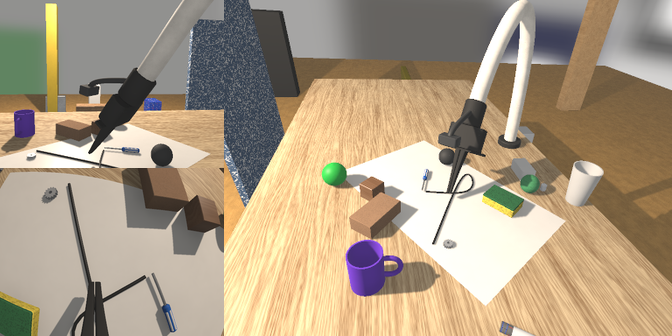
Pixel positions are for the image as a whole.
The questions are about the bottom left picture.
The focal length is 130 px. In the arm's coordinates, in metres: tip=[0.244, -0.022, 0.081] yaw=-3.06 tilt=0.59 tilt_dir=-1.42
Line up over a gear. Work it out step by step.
Gear: at (51, 193)
Going straight down, the gripper lands at: (95, 281)
Error right in the picture ≈ -0.075 m
Error up in the picture ≈ 0.142 m
Picture right, in the arm's axes = (cos(yaw), sin(yaw)) = (cos(-3.06), sin(-3.06)) = (-0.997, -0.082)
Picture up, in the arm's axes = (-sin(yaw), cos(yaw)) = (0.082, -0.997)
Move = error right * picture right + error up * picture up = -0.075 * (-0.997, -0.082) + 0.142 * (0.082, -0.997) = (0.086, -0.135) m
Goal = tip + move = (0.244, -0.022) + (0.086, -0.135) = (0.330, -0.157) m
Distance to move = sqrt(0.086^2 + (-0.135)^2) = 0.160 m
Lined up before moving (within 0.02 m)? 0.160 >= 0.02, so no
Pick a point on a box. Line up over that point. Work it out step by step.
Box: at (163, 189)
Going straight down, the gripper lands at: (95, 281)
Error right in the picture ≈ 0.100 m
Error up in the picture ≈ 0.127 m
Picture right, in the arm's axes = (cos(yaw), sin(yaw)) = (cos(-3.06), sin(-3.06)) = (-0.997, -0.082)
Picture up, in the arm's axes = (-sin(yaw), cos(yaw)) = (0.082, -0.997)
Move = error right * picture right + error up * picture up = 0.100 * (-0.997, -0.082) + 0.127 * (0.082, -0.997) = (-0.089, -0.135) m
Goal = tip + move = (0.244, -0.022) + (-0.089, -0.135) = (0.155, -0.157) m
Distance to move = sqrt((-0.089)^2 + (-0.135)^2) = 0.162 m
Lined up before moving (within 0.02 m)? 0.162 >= 0.02, so no
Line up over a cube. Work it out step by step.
Cube: at (201, 214)
Going straight down, the gripper lands at: (95, 281)
Error right in the picture ≈ 0.161 m
Error up in the picture ≈ 0.090 m
Picture right, in the arm's axes = (cos(yaw), sin(yaw)) = (cos(-3.06), sin(-3.06)) = (-0.997, -0.082)
Picture up, in the arm's axes = (-sin(yaw), cos(yaw)) = (0.082, -0.997)
Move = error right * picture right + error up * picture up = 0.161 * (-0.997, -0.082) + 0.090 * (0.082, -0.997) = (-0.153, -0.103) m
Goal = tip + move = (0.244, -0.022) + (-0.153, -0.103) = (0.091, -0.125) m
Distance to move = sqrt((-0.153)^2 + (-0.103)^2) = 0.184 m
Lined up before moving (within 0.02 m)? 0.184 >= 0.02, so no
